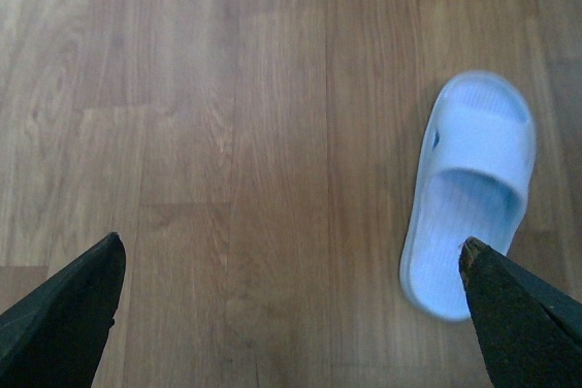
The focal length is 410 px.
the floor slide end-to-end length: 252 millimetres.
